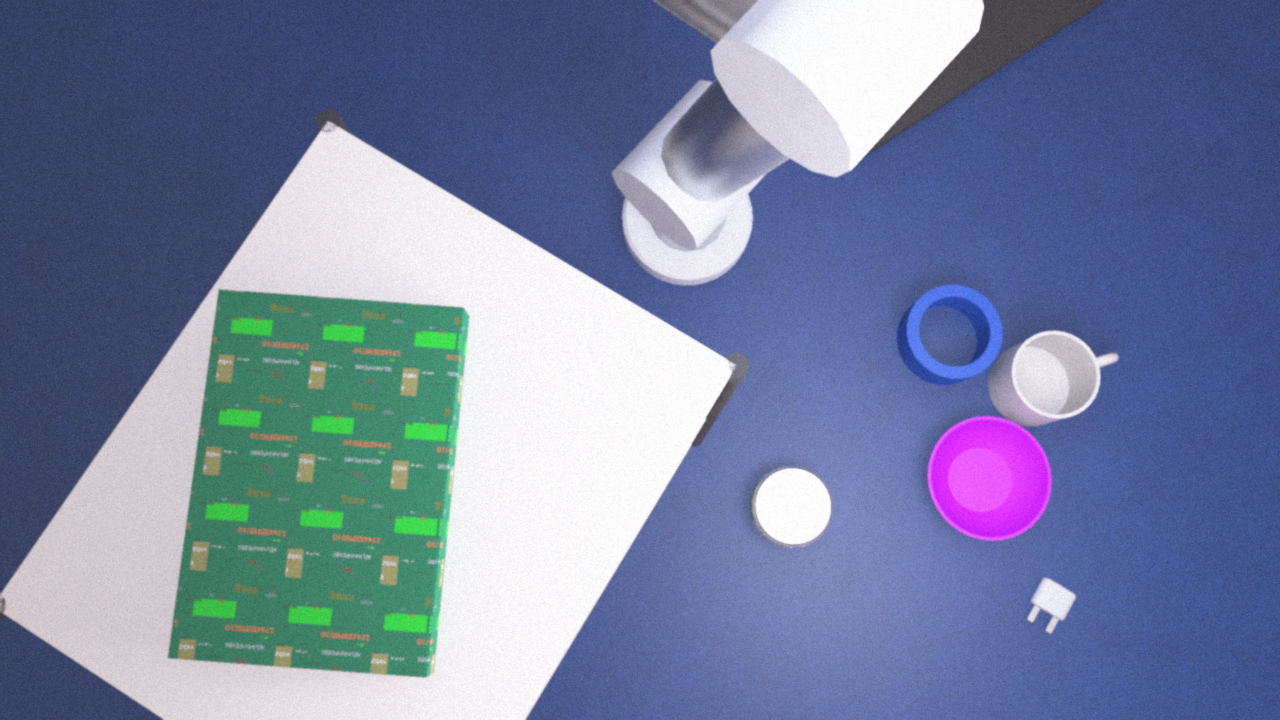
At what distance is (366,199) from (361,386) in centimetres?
13.2

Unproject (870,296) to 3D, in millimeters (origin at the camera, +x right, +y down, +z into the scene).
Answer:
(256, -71, 1253)

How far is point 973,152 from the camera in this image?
1282 mm

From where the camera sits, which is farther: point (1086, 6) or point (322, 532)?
point (1086, 6)

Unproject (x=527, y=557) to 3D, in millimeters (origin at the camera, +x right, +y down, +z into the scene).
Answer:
(-71, 124, 710)

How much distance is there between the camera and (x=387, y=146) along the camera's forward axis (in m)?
1.279

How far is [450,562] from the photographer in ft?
2.325

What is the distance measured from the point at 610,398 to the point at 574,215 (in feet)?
1.885

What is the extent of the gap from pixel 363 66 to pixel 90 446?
51.8 centimetres

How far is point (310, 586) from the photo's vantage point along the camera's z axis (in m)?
0.679

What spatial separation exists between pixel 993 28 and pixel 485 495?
0.897 metres

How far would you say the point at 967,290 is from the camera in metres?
1.206

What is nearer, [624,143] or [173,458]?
[173,458]

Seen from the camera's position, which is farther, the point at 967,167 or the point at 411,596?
the point at 967,167

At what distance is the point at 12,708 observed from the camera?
1176 millimetres

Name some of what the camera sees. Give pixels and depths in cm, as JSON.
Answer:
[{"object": "can", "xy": [791, 506], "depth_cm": 118.0}]

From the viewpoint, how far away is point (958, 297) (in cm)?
120.7

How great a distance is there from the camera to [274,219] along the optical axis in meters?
0.745
